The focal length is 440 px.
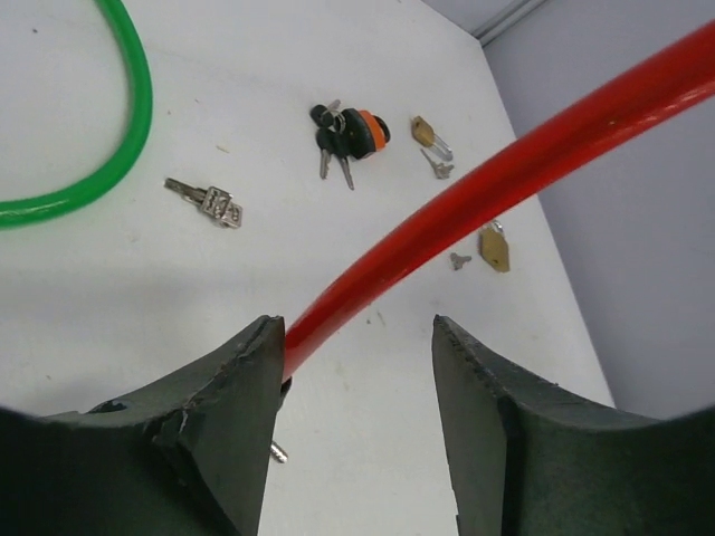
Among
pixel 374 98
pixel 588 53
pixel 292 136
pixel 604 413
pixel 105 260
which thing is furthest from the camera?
pixel 588 53

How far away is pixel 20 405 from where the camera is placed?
189mm

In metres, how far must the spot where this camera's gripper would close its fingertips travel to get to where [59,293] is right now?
0.16

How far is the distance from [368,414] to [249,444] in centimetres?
23.4

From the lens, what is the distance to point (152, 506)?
0.203ft

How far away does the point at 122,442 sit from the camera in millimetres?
49

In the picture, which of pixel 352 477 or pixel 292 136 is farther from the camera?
pixel 292 136

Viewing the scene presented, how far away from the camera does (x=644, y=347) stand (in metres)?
0.70

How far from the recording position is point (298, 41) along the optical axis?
0.41 meters

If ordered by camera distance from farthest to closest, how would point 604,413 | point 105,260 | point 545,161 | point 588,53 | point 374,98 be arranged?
1. point 588,53
2. point 374,98
3. point 105,260
4. point 545,161
5. point 604,413

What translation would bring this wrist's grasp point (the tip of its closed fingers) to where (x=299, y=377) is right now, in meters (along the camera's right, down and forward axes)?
(-0.039, 0.053, 0.145)

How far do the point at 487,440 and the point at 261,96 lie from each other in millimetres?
341

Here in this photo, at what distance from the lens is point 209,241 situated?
0.28 meters

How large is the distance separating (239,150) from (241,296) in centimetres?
11.3

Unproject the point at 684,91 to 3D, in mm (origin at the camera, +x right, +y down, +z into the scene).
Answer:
(59, -33, 78)

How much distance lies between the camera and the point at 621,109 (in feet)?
0.27

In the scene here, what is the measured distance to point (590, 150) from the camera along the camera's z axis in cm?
8.6

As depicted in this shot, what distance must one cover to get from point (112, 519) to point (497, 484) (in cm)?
6.0

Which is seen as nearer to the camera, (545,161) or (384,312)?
(545,161)

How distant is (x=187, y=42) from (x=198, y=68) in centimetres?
2.1

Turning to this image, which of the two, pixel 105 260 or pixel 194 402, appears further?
pixel 105 260

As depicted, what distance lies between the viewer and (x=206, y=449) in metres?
0.07

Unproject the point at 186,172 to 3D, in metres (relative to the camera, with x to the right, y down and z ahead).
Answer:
(-0.112, -0.065, 0.284)

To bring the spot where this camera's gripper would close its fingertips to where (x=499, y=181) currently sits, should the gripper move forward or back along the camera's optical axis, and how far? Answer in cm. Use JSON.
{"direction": "back", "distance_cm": 5.6}

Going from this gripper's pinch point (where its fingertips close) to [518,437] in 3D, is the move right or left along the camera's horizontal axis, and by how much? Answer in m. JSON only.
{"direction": "right", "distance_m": 0.025}

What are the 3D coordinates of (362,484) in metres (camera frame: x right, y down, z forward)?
(0.003, 0.147, 0.302)
